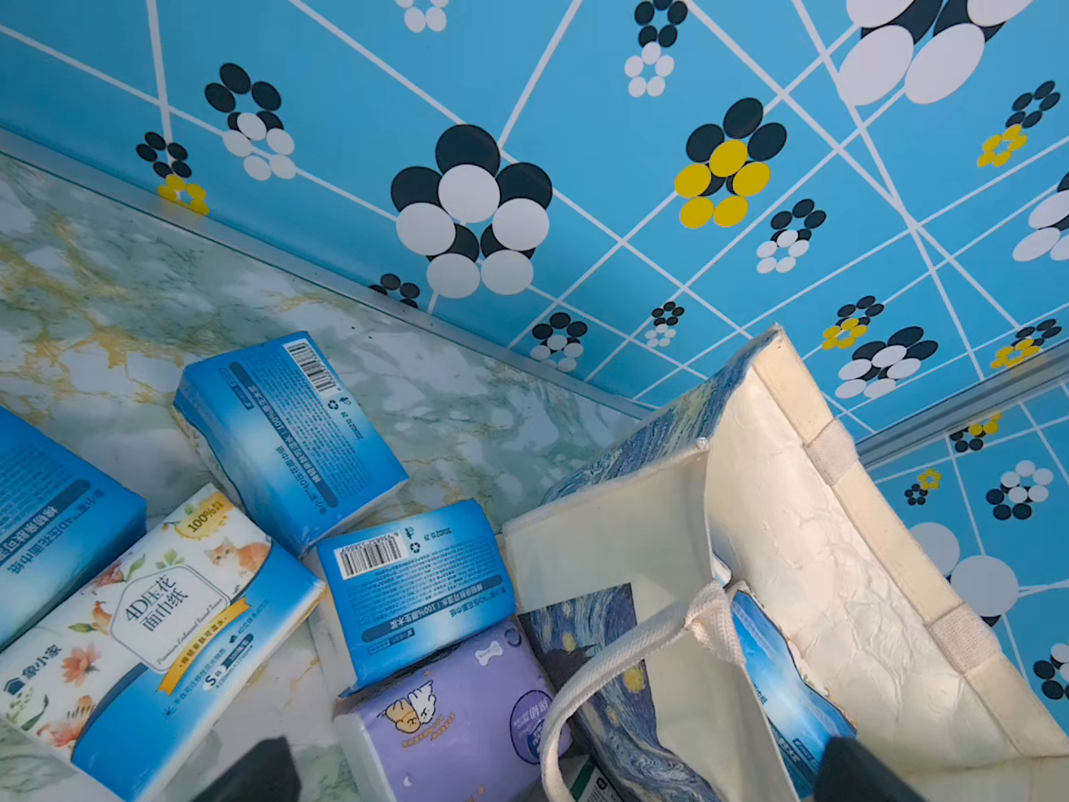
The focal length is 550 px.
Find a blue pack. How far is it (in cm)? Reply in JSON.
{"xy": [289, 445], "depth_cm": 36.5}
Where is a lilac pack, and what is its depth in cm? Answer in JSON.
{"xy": [441, 740], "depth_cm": 35.6}
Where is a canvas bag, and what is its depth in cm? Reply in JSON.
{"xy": [734, 476], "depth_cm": 42.5}
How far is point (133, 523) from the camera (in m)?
0.30
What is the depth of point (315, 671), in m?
0.38
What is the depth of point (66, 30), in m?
0.38
